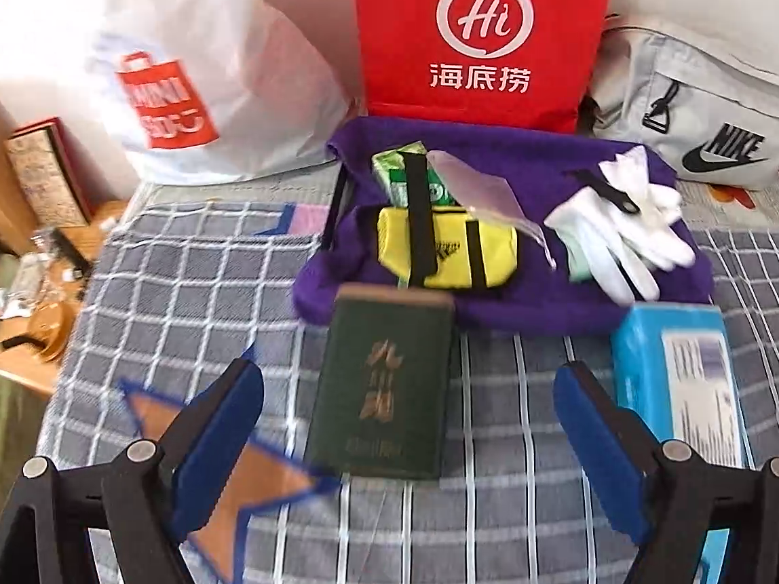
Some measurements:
Question: How far does the green packet seen at 387,163 sit from the dark green book seen at 379,408?
Answer: Looks like 23 centimeters.

Question: What is the direct line distance between the purple towel seen at 537,301 and the black strap seen at 421,224?
Answer: 11 centimeters

Question: How much distance separates the camera from the black strap seen at 421,224?
Answer: Roughly 32 centimeters.

Question: Set the gripper width for the dark green book: how wide is it?
Answer: I'd say 8 centimeters.

